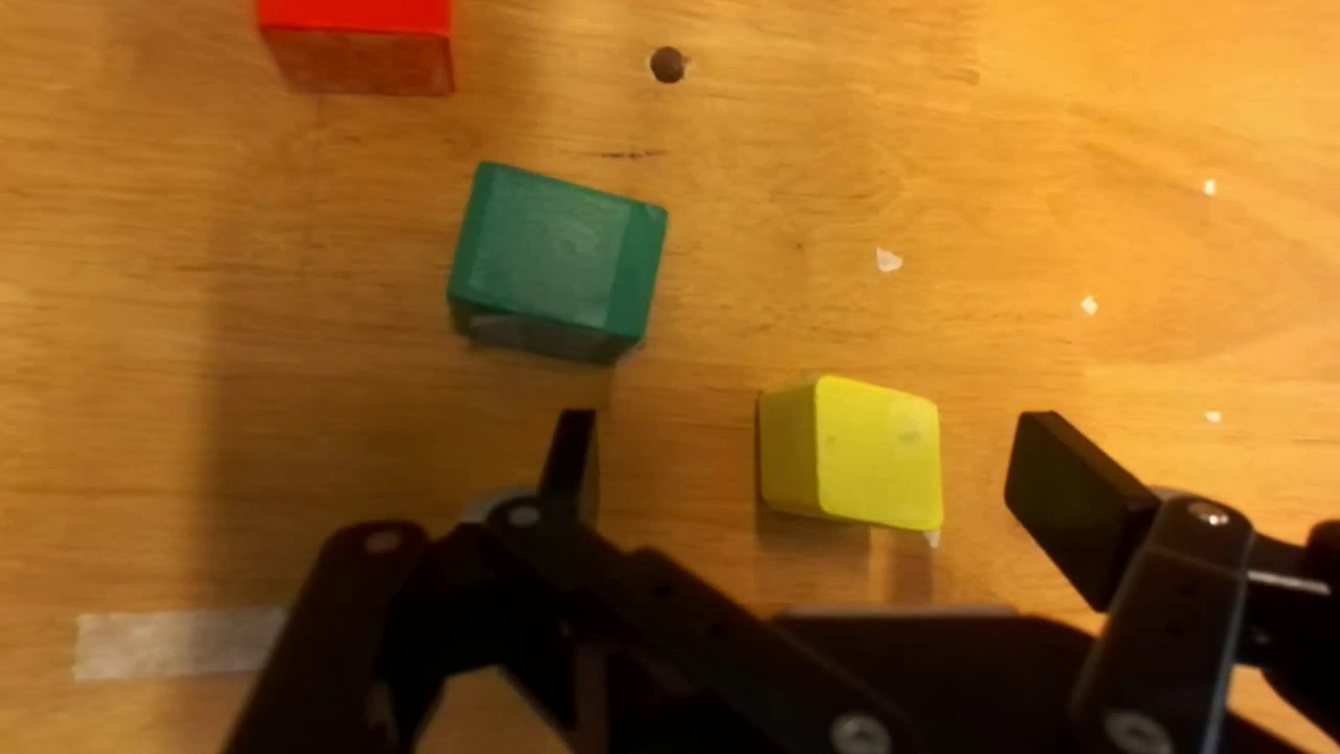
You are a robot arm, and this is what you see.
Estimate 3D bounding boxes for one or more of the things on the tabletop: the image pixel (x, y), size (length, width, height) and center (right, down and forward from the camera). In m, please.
1. green block: [542, 265]; [0.037, 0.030, 0.041]; [-0.025, -0.020, 0.165] m
2. yellow block: [831, 446]; [0.034, 0.029, 0.033]; [0.040, 0.018, 0.180] m

